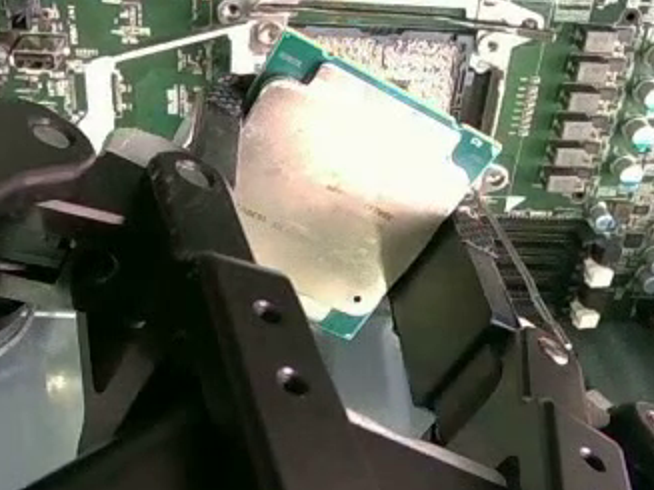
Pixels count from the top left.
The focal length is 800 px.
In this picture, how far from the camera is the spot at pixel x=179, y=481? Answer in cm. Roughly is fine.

7

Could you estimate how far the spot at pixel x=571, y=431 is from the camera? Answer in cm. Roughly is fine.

10

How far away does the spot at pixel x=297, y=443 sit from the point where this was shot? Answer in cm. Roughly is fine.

7

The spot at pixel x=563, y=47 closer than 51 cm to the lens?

Yes.

